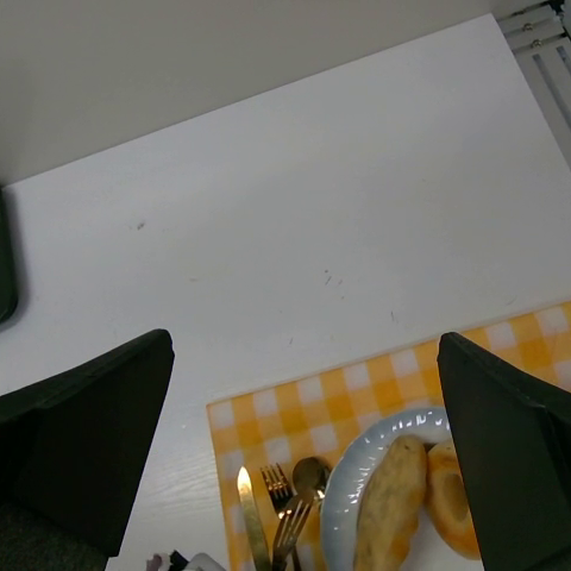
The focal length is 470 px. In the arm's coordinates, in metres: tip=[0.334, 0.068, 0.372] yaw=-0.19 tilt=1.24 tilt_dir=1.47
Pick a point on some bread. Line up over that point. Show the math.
Bread: at (396, 488)
Spot straight below the gripper: (402, 416)
Offset right in the picture ≈ -0.006 m
Offset up in the picture ≈ -0.061 m
Picture right, in the arm's axes = (cos(yaw), sin(yaw)) = (cos(-0.19), sin(-0.19)) = (0.982, -0.189)
Picture up, in the arm's axes = (-sin(yaw), cos(yaw)) = (0.189, 0.982)
Move = offset right × picture right + offset up × picture up = -0.006 × (0.982, -0.189) + (-0.061) × (0.189, 0.982) = (-0.017, -0.059) m
Goal = tip + move = (0.334, 0.068) + (-0.017, -0.059) = (0.317, 0.009) m
Distance to move = √((-0.017)² + (-0.059)²) = 0.061 m
Lined up before the move (within 0.02 m)? 0.061 ≥ 0.02, so no
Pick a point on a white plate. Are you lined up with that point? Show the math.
White plate: at (425, 422)
Spot straight below the gripper: (402, 416)
Offset right in the picture ≈ 0.020 m
Offset up in the picture ≈ -0.006 m
Picture right, in the arm's axes = (cos(yaw), sin(yaw)) = (cos(-0.19), sin(-0.19)) = (0.982, -0.189)
Picture up, in the arm's axes = (-sin(yaw), cos(yaw)) = (0.189, 0.982)
Move = offset right × picture right + offset up × picture up = 0.020 × (0.982, -0.189) + (-0.006) × (0.189, 0.982) = (0.019, -0.010) m
Goal = tip + move = (0.334, 0.068) + (0.019, -0.010) = (0.353, 0.058) m
Distance to move = √(0.019² + (-0.010)²) = 0.021 m
Lined up (within 0.02 m)? 0.021 ≥ 0.02, so no
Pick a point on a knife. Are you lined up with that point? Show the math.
Knife: at (256, 535)
Spot straight below the gripper: (402, 416)
Offset right in the picture ≈ -0.153 m
Offset up in the picture ≈ -0.111 m
Picture right, in the arm's axes = (cos(yaw), sin(yaw)) = (cos(-0.19), sin(-0.19)) = (0.982, -0.189)
Picture up, in the arm's axes = (-sin(yaw), cos(yaw)) = (0.189, 0.982)
Move = offset right × picture right + offset up × picture up = -0.153 × (0.982, -0.189) + (-0.111) × (0.189, 0.982) = (-0.171, -0.080) m
Goal = tip + move = (0.334, 0.068) + (-0.171, -0.080) = (0.163, -0.012) m
Distance to move = √((-0.171)² + (-0.080)²) = 0.189 m
Lined up (within 0.02 m)? 0.189 ≥ 0.02, so no
